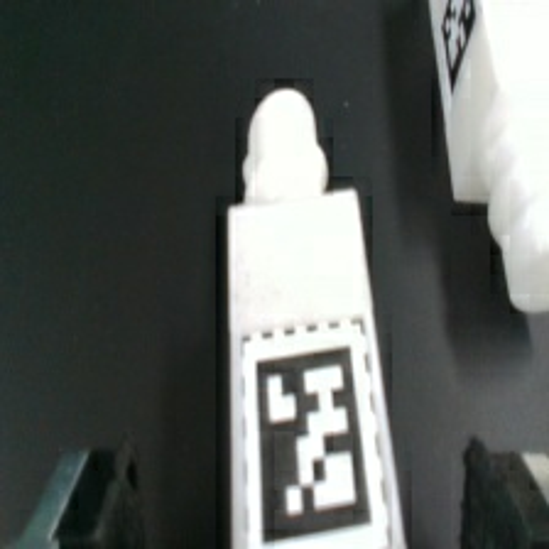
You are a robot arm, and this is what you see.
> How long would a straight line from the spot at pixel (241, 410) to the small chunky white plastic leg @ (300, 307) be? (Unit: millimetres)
About 17 mm apart.
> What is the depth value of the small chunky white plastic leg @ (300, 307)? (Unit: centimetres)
Somewhere near 8.1 cm.
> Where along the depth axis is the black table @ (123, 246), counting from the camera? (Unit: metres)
About 0.120 m from the camera.
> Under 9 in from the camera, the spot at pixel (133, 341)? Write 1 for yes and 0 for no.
1
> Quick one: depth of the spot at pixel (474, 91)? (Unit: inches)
It's about 4.6 in away.
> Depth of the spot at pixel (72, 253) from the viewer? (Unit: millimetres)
Approximately 119 mm.
